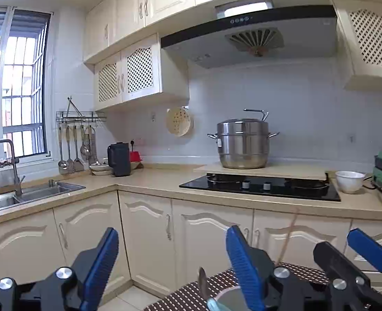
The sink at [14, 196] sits 36.4 inches from the camera.
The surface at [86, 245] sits 39.2 inches from the camera.
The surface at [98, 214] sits 42.8 inches from the camera.
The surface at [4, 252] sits 23.3 inches from the camera.
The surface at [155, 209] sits 42.1 inches from the camera.
